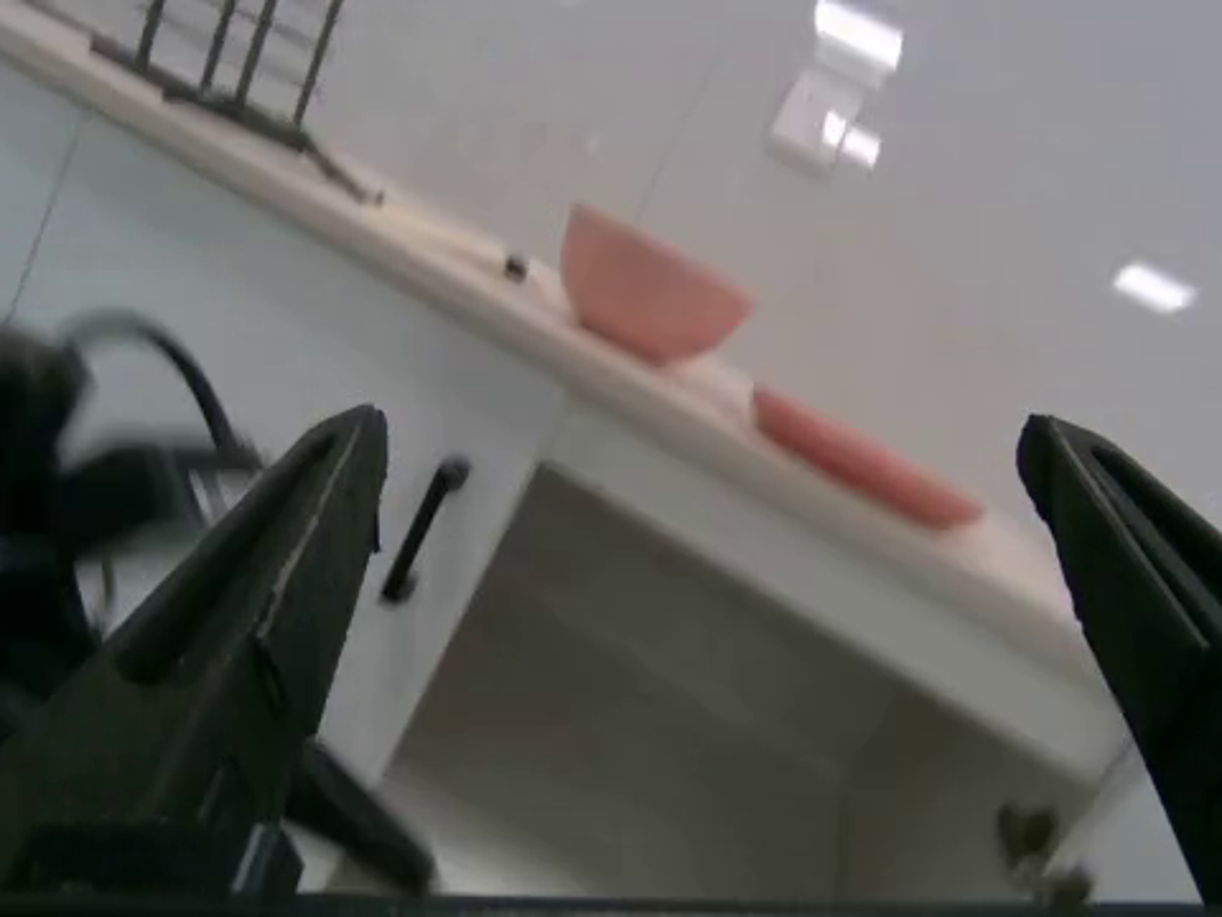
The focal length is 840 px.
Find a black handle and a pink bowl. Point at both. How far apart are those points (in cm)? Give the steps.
Black handle: pixel (451, 475), depth ≈ 49.2 cm
Pink bowl: pixel (647, 296), depth ≈ 52.9 cm
Offset in the image plane ≈ 16.1 cm
Depth offset = 52.9 − 49.2 = 3.7 cm
Straight-line distance = √(offset in the image plane² + depth offset²) = √(16.1² + 3.7²) = 16.5 cm
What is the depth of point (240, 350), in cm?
53.4
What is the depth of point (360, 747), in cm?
54.2
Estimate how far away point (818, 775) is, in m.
0.97
